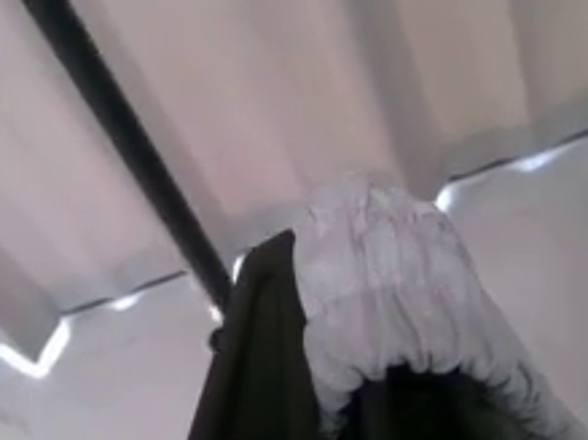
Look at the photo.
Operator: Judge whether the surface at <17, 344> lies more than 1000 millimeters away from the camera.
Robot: Yes
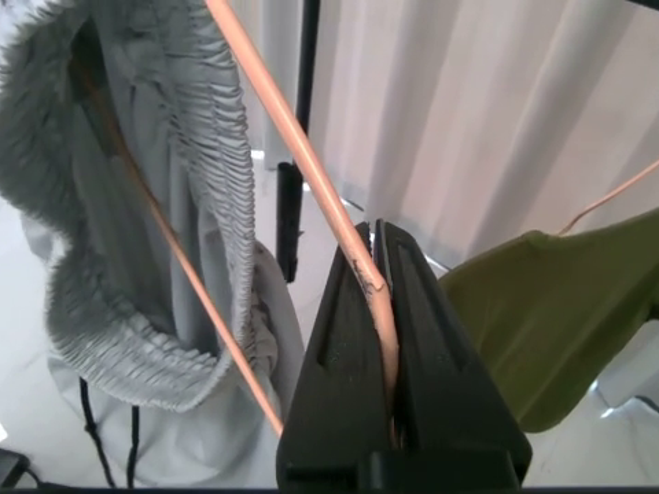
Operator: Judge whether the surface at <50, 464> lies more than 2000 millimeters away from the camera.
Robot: No
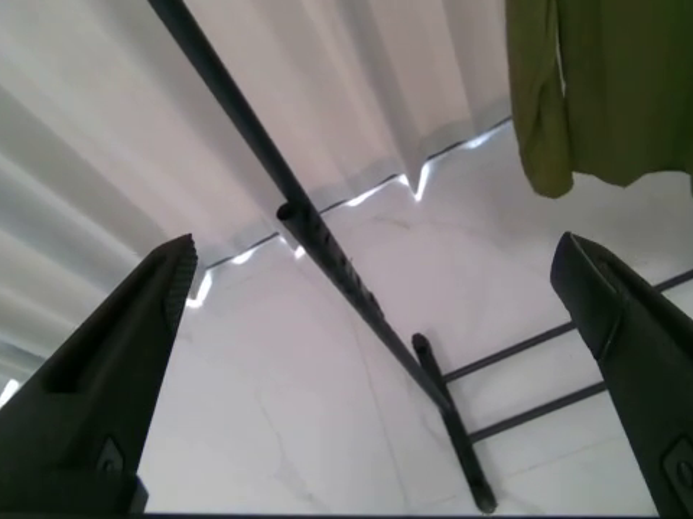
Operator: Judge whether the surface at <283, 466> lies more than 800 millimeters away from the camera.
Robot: Yes
